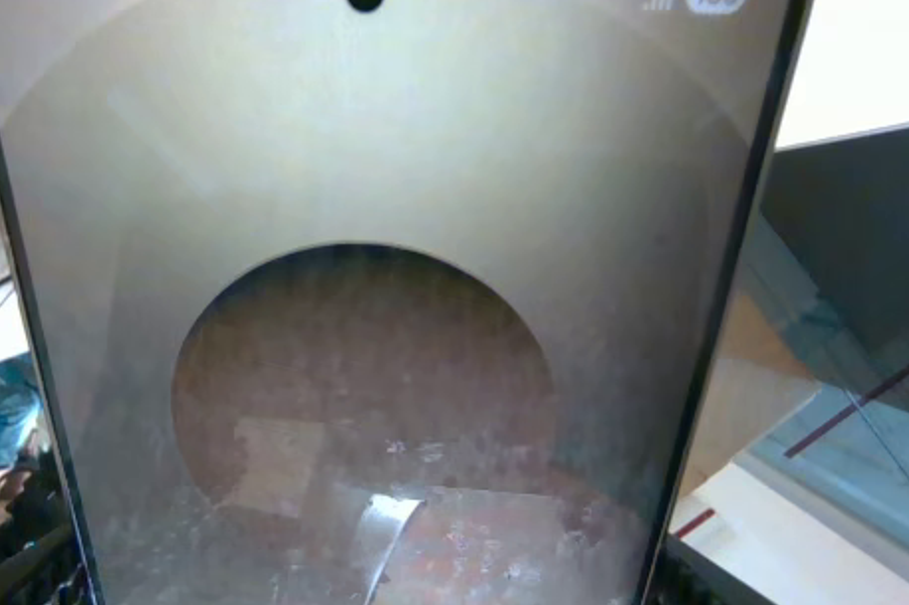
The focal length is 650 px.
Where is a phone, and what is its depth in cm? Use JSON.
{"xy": [376, 189], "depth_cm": 7.0}
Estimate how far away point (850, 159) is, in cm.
72.7
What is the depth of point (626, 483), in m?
0.08
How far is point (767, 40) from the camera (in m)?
0.06
